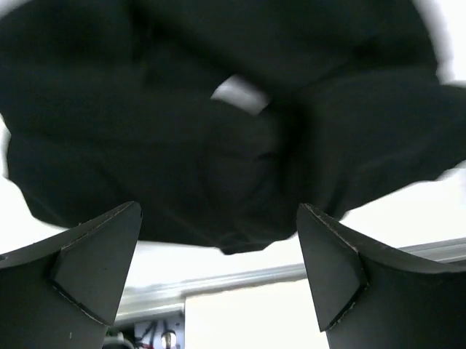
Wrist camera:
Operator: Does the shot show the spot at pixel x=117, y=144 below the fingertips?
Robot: No.
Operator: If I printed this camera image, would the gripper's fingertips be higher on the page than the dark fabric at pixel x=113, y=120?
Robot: No.
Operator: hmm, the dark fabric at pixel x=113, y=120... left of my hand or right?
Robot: Left.
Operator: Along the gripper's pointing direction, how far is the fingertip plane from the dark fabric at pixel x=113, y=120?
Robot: 8.8 cm.
